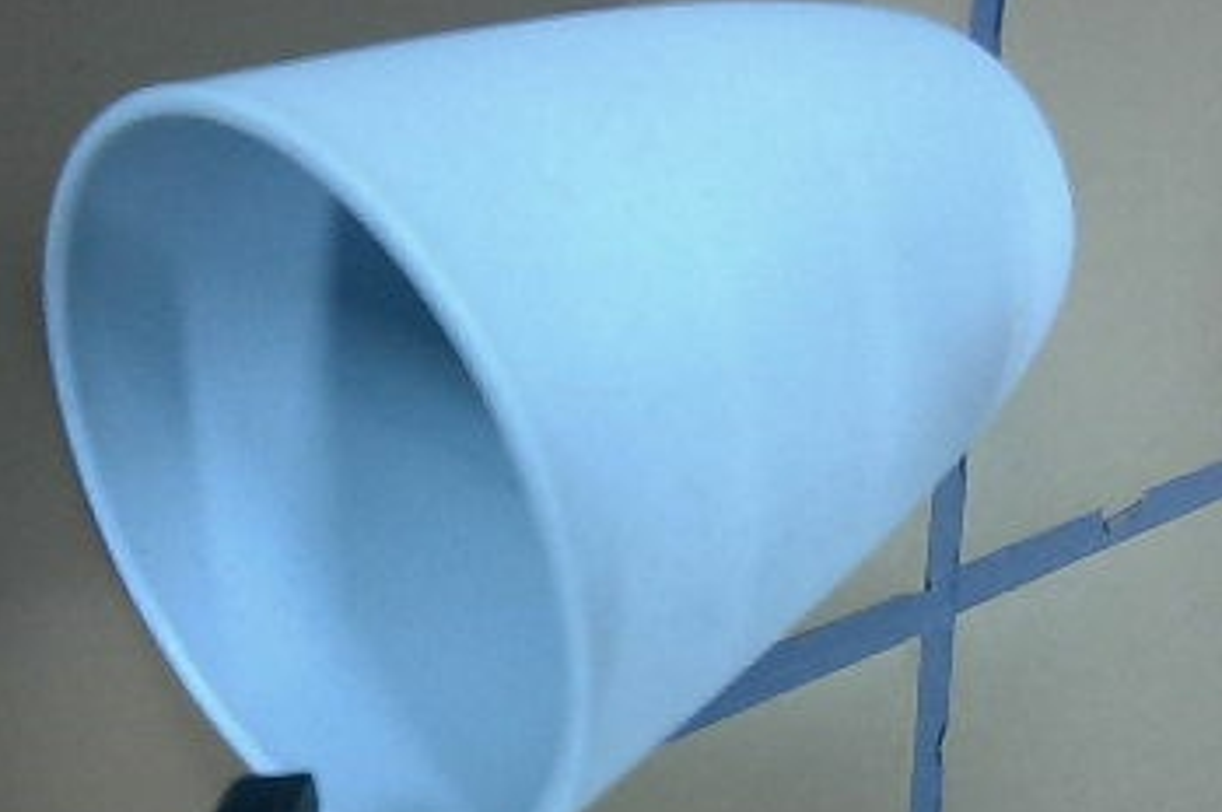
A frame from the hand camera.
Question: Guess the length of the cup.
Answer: The object referred to as the cup is roughly 0.109 meters long.

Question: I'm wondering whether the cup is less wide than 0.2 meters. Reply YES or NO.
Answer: YES

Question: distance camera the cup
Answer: From the viewpoint of this photo, the cup is 0.131 meters away.

